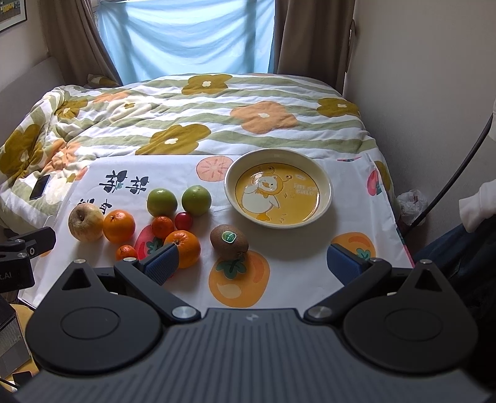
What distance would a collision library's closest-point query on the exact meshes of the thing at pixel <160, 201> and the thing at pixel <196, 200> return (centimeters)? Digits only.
1
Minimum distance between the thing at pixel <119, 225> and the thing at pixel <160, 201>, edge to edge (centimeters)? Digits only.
3
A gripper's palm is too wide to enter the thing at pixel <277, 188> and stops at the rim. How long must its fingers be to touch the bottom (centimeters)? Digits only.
3
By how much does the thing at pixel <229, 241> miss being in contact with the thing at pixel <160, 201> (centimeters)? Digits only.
9
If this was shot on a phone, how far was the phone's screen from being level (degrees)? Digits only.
39
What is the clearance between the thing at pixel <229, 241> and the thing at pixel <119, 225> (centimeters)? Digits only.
14
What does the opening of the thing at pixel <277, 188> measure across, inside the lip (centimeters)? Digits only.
19
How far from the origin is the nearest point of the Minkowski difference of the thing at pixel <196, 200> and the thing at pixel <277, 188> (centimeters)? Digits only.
3
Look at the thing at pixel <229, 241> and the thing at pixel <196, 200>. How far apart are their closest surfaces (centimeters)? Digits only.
5
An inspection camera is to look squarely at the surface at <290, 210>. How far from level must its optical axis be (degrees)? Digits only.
88
